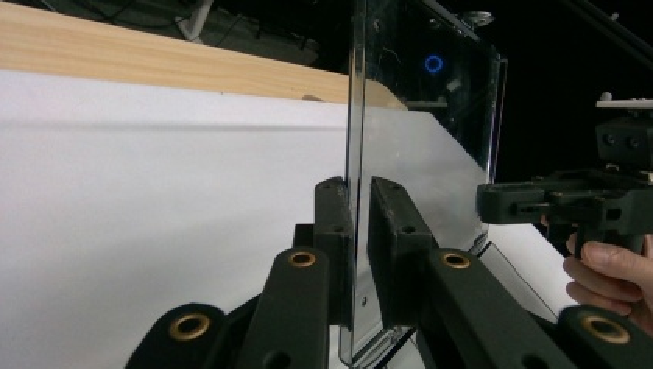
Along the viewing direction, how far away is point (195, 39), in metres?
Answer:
roughly 1.605 m
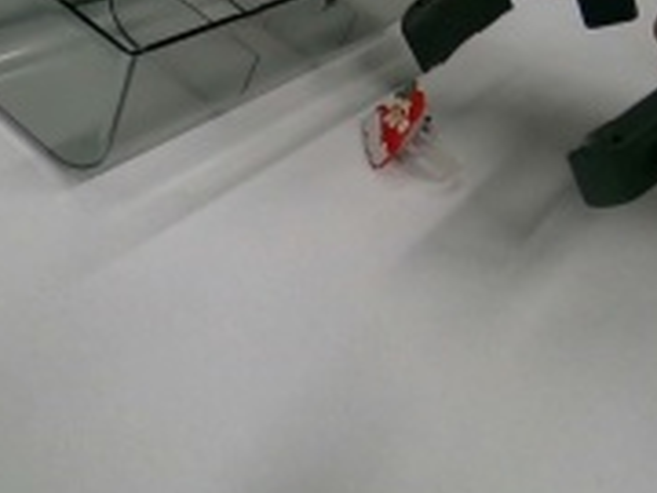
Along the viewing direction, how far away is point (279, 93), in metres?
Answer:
roughly 0.274 m
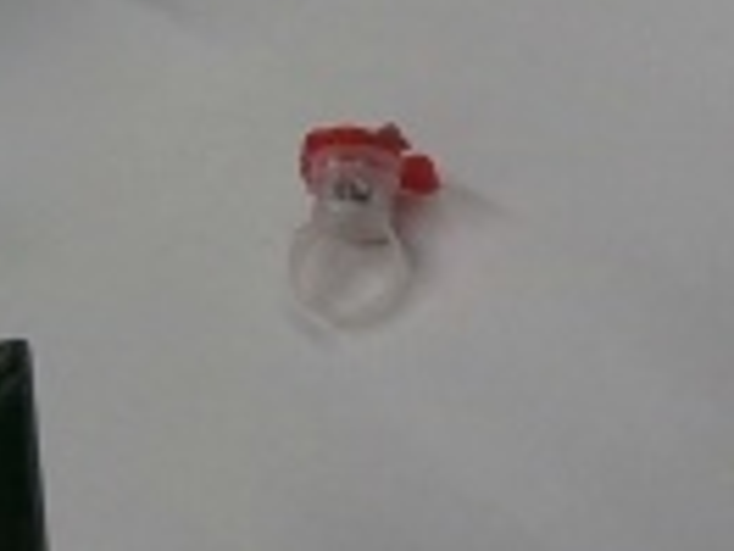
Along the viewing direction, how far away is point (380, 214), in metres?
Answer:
roughly 0.214 m
